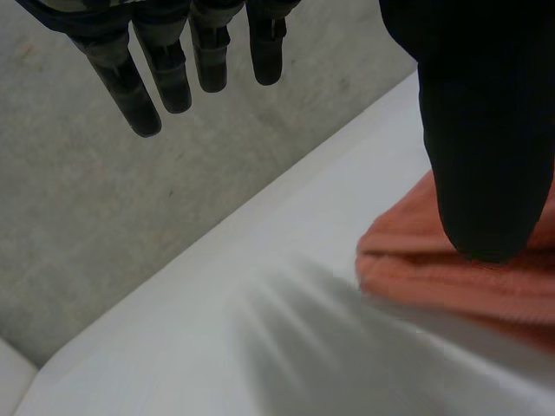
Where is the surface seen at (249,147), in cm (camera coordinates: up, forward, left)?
(12.3, 66.5, 5.7)

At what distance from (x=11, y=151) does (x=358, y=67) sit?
25.93 inches

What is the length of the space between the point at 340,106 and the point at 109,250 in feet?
1.752

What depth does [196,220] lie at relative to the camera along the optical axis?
0.646 m

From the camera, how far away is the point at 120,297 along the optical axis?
2.004 ft

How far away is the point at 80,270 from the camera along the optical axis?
0.588 m

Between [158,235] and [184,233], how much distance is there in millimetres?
47

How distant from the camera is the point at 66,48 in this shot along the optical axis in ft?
1.778

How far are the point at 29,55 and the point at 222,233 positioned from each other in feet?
1.347

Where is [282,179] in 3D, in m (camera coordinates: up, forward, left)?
(0.059, 0.650, -0.008)

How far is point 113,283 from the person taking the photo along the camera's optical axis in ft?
1.995

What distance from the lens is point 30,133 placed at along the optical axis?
53.9 cm

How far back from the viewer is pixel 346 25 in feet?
2.307

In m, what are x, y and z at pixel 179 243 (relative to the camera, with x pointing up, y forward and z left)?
(-0.062, 0.638, 0.186)

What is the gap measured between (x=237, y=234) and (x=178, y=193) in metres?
0.158

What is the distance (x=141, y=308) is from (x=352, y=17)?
0.690m

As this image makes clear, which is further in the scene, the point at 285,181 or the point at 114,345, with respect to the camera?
the point at 285,181

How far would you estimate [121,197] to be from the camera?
1.959 ft

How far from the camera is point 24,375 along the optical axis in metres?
0.527
